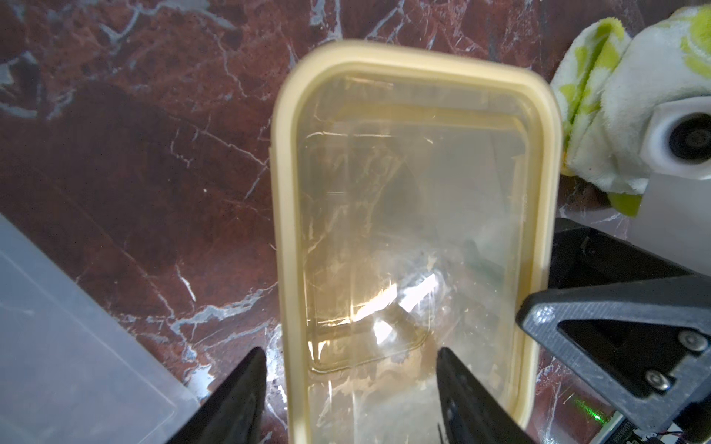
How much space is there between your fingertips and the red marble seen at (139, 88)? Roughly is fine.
Approx. 14 centimetres

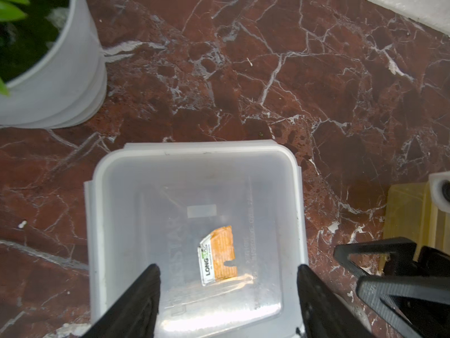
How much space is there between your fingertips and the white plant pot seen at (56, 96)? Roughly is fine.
Approx. 15 centimetres

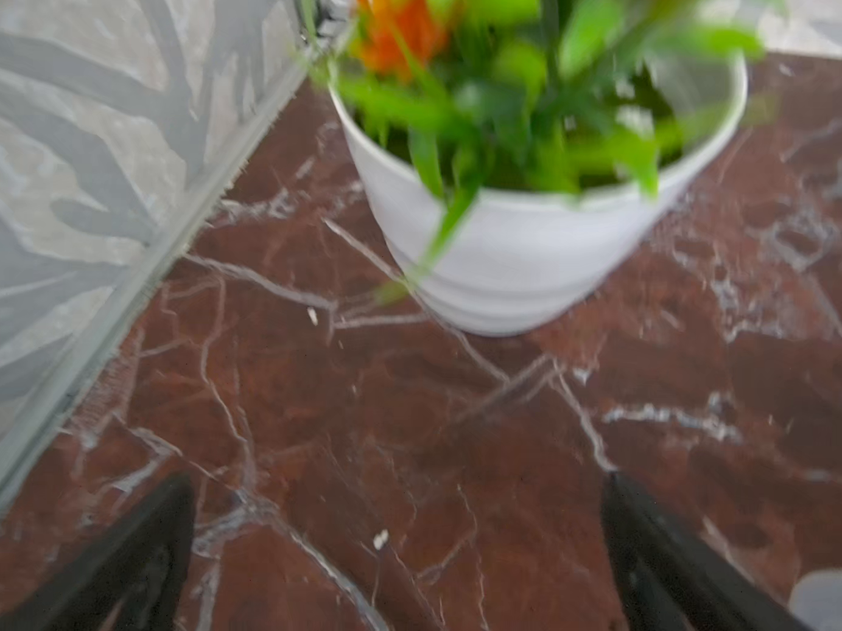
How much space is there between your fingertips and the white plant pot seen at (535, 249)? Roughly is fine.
Approx. 7 centimetres

